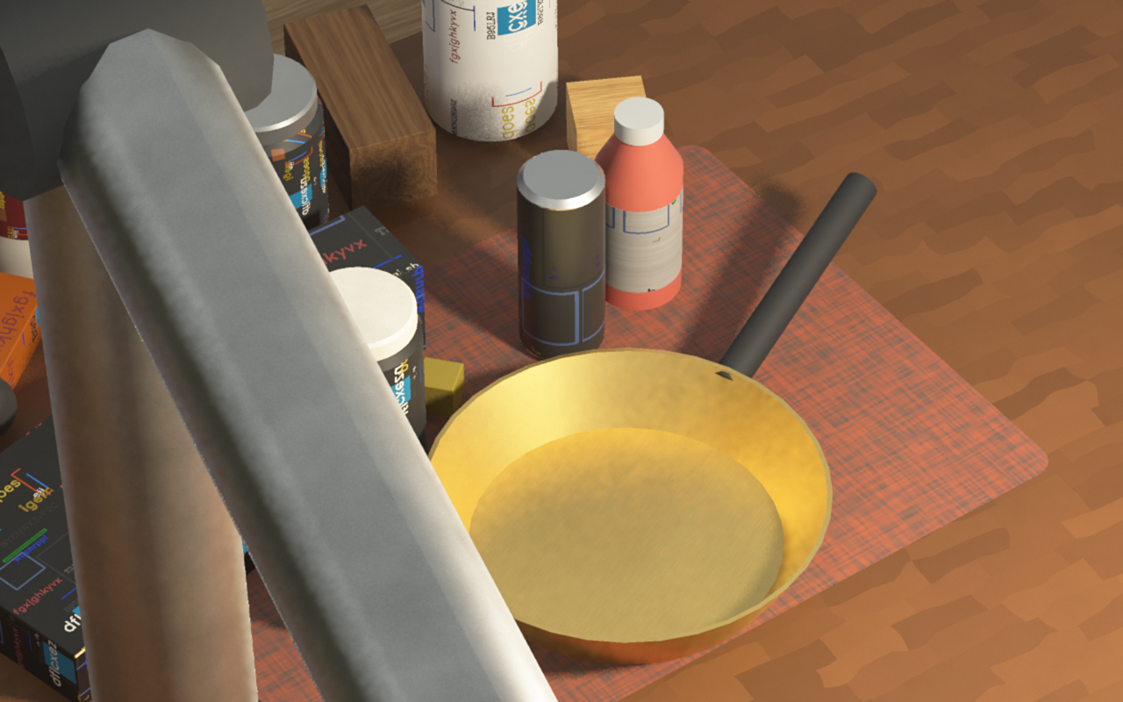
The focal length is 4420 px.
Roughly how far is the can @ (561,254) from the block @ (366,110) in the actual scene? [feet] 0.7
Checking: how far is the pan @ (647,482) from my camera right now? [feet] 8.6
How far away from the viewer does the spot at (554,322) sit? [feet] 8.8
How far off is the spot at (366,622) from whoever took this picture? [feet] 5.7
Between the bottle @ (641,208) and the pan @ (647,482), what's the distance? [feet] 0.6
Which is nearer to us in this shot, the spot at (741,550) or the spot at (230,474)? spot at (230,474)
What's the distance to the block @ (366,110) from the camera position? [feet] 9.2
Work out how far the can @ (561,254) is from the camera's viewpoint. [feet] 8.7
